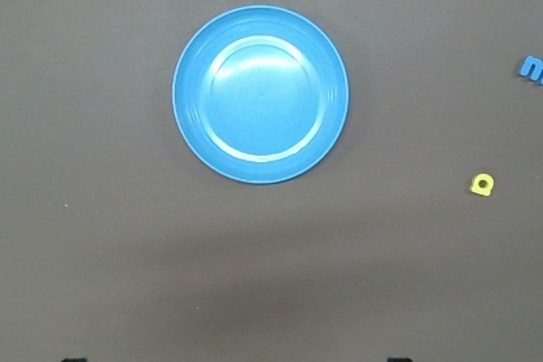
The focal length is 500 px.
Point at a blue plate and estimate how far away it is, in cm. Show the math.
Location: (259, 86)
Endpoints: (198, 32), (321, 156)
Size in the image = √((321 − 198)² + (156 − 32)²) = 175 px
Actual size ≈ 19.8 cm
Depth = focal length × actual size ÷ size in the image = 500 × 19.8 ÷ 175 = 56.6 cm
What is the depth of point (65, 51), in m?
0.585
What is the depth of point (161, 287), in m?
0.622
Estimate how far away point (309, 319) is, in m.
0.628
